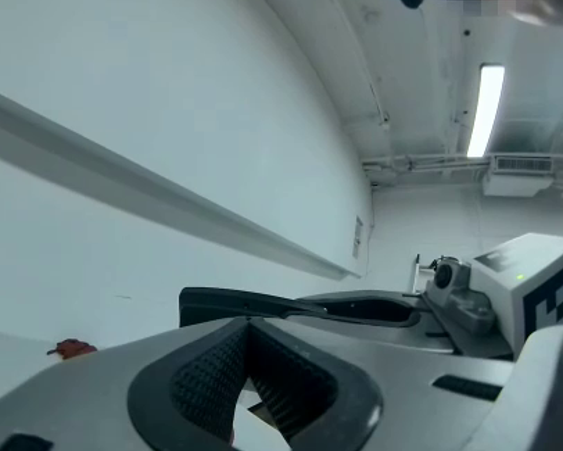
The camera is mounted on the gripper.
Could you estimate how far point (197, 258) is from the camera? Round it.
34 in

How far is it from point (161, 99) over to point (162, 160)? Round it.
8 in

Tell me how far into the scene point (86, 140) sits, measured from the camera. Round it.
15 in

